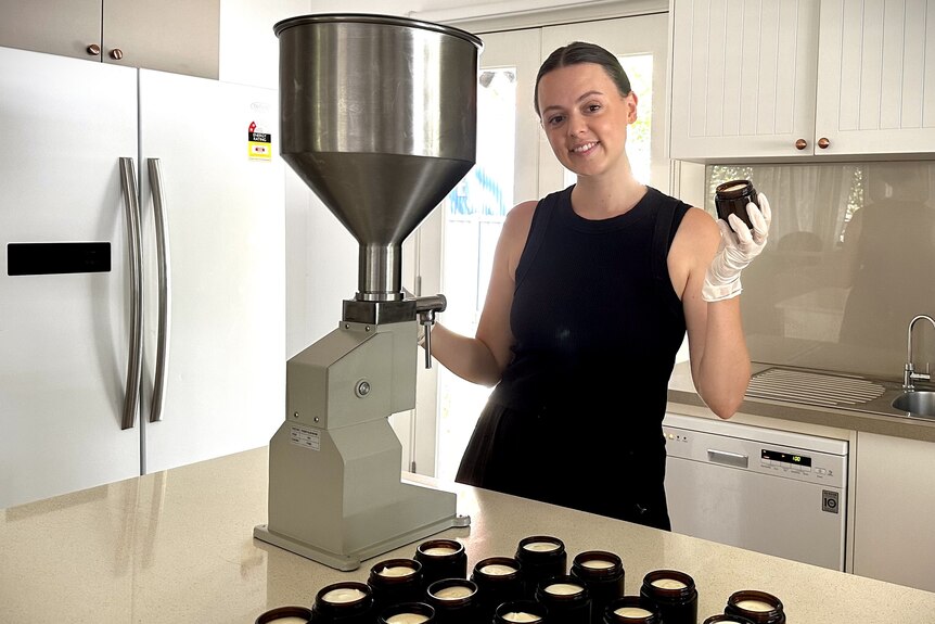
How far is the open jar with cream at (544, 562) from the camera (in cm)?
115.0
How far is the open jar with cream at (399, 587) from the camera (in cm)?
109.8
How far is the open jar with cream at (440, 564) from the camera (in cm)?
117.4
